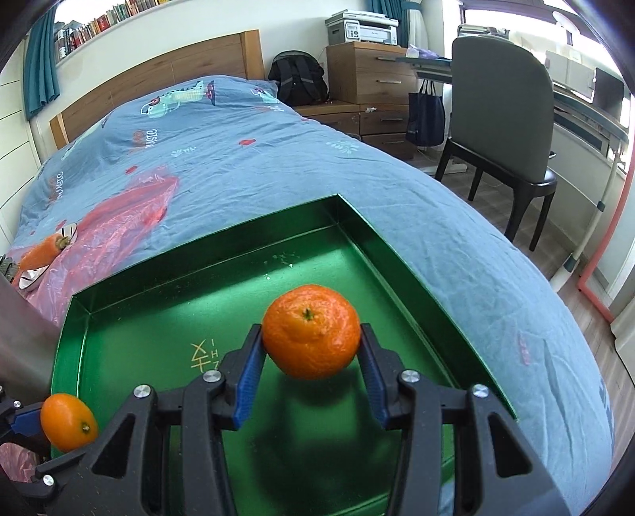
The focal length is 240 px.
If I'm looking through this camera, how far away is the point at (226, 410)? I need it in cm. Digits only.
6.6
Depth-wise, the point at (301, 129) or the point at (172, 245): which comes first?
point at (172, 245)
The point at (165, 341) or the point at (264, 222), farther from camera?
point at (264, 222)
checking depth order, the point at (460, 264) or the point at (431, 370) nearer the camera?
point at (431, 370)
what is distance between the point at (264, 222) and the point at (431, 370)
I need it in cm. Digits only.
17.3
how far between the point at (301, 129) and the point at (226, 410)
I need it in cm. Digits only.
63.3
